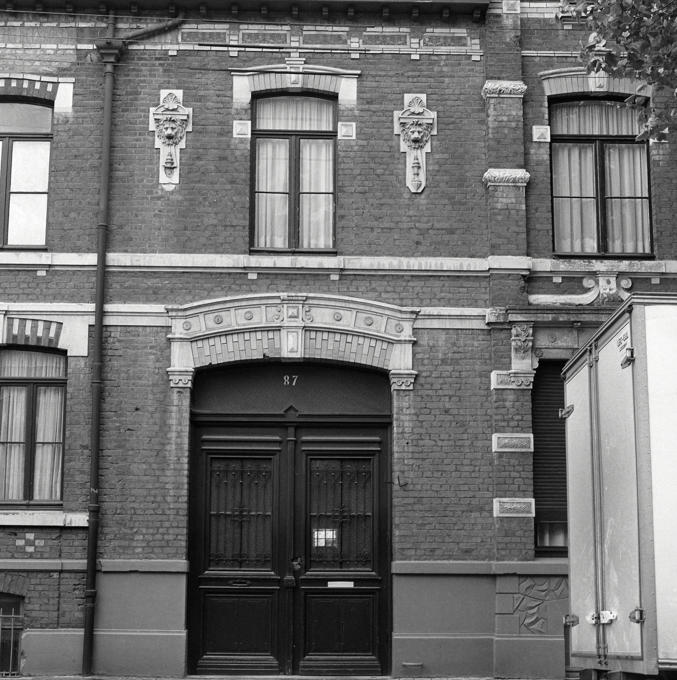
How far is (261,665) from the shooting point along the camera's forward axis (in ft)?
44.3

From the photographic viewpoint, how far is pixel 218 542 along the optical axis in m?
13.8

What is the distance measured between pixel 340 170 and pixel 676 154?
443 centimetres

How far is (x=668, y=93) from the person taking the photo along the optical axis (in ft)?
47.4

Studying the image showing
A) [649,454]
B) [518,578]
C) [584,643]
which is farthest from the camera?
[518,578]

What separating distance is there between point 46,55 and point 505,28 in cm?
598

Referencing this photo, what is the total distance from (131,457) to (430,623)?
419 centimetres

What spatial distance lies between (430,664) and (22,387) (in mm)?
6131

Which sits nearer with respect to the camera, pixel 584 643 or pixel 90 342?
pixel 584 643

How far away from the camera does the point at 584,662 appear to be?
853 centimetres

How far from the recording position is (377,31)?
47.9 feet

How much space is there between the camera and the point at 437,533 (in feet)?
44.6

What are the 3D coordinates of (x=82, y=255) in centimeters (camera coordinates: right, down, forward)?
(-323, -106, 1387)

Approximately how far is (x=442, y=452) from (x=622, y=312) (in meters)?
6.49

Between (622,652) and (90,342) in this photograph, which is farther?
(90,342)

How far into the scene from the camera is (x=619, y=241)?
47.8ft

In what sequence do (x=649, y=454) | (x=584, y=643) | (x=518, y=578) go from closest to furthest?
(x=649, y=454) → (x=584, y=643) → (x=518, y=578)

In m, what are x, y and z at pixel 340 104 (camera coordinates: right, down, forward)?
(0.03, -3.07, 14.45)

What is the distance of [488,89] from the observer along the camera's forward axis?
14.3 meters

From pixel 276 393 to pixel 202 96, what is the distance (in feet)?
13.0

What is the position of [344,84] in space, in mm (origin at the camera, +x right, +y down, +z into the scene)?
(80, -3337, 14490)

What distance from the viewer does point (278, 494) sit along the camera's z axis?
1389 cm

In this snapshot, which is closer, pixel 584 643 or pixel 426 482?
pixel 584 643
